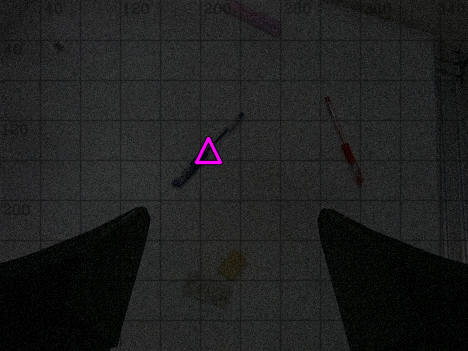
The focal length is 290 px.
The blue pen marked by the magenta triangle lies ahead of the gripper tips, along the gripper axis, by 20.6 centimetres.
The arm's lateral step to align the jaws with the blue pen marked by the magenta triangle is 3.3 centimetres left.
